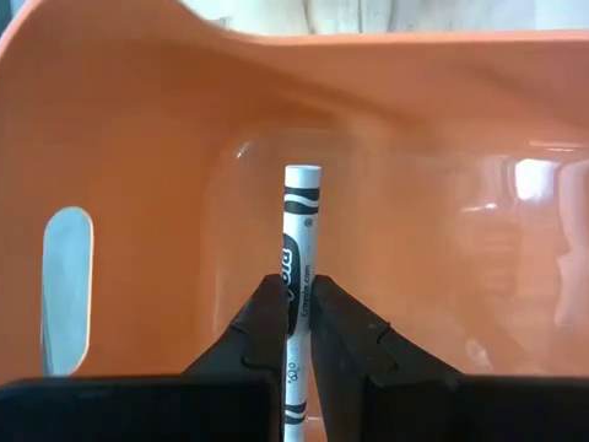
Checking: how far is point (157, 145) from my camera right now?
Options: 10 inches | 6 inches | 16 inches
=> 6 inches
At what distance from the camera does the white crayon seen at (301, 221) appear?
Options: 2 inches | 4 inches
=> 4 inches
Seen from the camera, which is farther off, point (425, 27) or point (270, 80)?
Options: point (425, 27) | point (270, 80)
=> point (425, 27)
